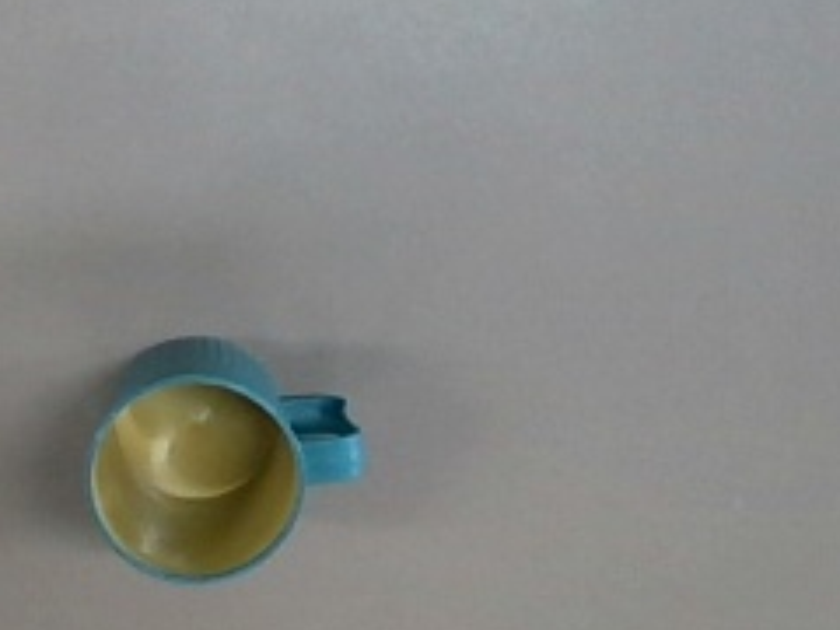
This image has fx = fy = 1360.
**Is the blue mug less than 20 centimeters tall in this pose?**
Yes

